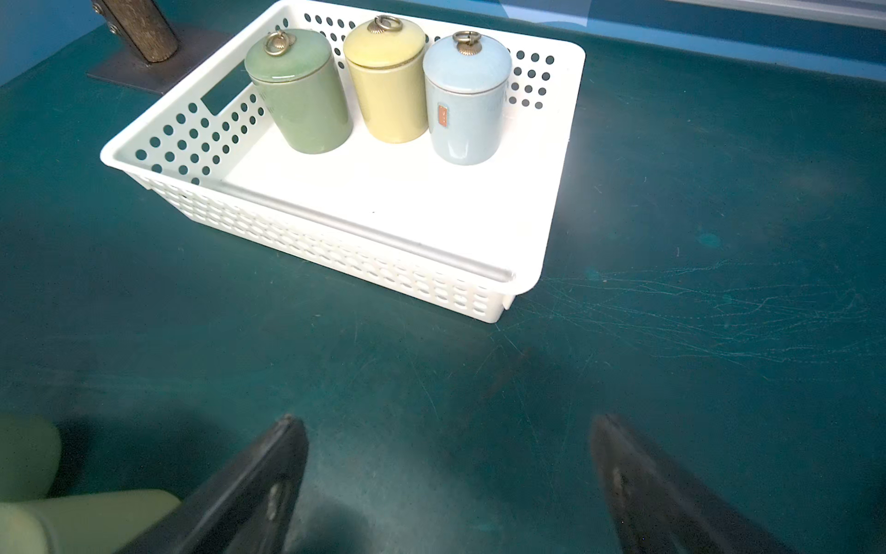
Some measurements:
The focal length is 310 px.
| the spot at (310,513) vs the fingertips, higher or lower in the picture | Lower. |
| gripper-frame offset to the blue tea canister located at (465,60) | Right: 2 centimetres / up: 11 centimetres / forward: 25 centimetres. |
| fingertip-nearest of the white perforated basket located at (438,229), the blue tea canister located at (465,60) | The white perforated basket. |
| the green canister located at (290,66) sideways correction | Left: 14 centimetres. |
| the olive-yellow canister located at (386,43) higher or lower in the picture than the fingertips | Higher. |
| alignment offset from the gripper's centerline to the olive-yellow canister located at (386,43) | Left: 6 centimetres / up: 13 centimetres. |
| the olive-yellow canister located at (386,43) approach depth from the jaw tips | 28 centimetres. |
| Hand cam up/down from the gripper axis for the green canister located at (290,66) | Up. |
